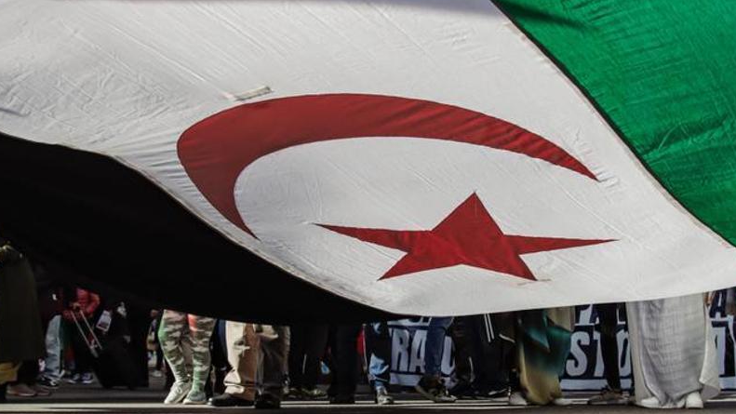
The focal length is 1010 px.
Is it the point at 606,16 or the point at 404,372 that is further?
the point at 404,372

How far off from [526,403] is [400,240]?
340 cm

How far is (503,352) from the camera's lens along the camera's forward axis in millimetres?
9091

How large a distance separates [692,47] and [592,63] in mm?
260

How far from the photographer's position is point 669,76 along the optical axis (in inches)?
102

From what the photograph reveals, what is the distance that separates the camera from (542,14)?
8.06 feet

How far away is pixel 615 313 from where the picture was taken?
7.50 metres

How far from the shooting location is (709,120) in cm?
273

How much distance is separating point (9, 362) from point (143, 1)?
15.5 feet

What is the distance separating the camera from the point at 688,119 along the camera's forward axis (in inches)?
108

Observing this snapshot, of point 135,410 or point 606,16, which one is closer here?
point 606,16

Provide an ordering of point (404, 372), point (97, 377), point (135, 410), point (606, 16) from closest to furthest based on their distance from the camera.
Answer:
point (606, 16) → point (135, 410) → point (404, 372) → point (97, 377)

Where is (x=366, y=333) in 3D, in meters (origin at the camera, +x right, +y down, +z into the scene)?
(-0.02, 1.28, 10.21)

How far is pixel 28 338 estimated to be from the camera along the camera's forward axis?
685cm

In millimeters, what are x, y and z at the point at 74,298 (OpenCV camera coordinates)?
(-3205, 1005, 11283)

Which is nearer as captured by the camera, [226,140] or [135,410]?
[226,140]

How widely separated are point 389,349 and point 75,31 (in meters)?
6.33

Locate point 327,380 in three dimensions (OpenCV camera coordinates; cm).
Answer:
(-54, 234, 1353)

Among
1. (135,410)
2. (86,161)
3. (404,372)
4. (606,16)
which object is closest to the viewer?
(606,16)

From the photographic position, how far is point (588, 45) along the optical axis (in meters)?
2.54

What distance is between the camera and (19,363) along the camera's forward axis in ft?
22.8

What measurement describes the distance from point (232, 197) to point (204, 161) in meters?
0.26

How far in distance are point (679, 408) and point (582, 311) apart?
4330 millimetres
